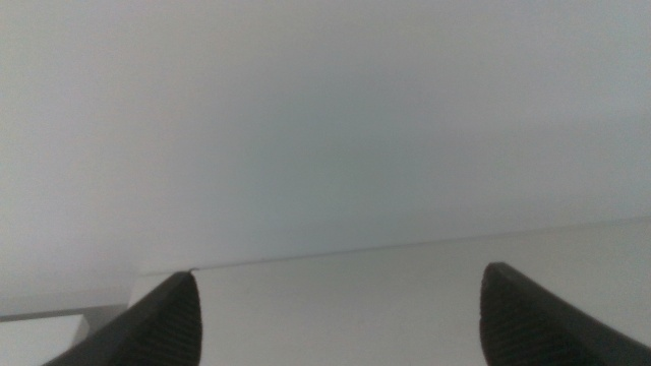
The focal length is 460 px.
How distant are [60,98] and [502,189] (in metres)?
0.559

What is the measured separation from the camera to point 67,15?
0.472 metres

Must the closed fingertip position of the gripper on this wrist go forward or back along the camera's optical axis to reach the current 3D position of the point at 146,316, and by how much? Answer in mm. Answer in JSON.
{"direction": "back", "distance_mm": 26}

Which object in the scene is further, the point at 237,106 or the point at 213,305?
the point at 213,305

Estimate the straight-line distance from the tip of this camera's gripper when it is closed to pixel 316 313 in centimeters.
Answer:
48.3

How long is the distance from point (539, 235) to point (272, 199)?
393 mm

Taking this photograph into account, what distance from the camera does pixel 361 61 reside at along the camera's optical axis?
0.528 meters

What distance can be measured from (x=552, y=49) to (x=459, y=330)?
1.137 feet

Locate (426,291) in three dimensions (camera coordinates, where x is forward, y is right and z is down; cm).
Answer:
(60.0, 13.2, 14.1)

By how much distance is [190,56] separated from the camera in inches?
20.00

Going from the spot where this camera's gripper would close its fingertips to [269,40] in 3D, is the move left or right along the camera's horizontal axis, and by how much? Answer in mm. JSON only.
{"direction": "left", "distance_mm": 66}

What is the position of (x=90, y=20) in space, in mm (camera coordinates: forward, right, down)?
(478, -243, -168)

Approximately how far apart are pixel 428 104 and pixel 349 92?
9.9 centimetres

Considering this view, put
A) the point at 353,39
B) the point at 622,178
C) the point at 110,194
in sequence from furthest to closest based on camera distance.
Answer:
the point at 622,178
the point at 110,194
the point at 353,39

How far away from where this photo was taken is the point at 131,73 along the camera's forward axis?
1.669 ft

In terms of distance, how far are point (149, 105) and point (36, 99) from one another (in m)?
0.118

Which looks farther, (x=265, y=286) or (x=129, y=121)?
(x=265, y=286)

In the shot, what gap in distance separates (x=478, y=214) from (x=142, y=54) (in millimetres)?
480

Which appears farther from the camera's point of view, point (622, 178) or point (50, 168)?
point (622, 178)

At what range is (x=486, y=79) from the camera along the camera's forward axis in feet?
1.803

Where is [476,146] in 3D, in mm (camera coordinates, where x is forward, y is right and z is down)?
(595, 195, -47)

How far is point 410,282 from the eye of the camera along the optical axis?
0.616 meters

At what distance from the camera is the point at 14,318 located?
66.3cm

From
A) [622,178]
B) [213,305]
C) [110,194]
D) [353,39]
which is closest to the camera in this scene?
[353,39]

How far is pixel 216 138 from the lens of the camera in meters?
0.549

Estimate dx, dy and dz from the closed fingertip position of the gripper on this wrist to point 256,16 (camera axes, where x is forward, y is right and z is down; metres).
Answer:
(0.376, -0.077, -0.210)

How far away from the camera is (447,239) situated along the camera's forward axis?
2.218 ft
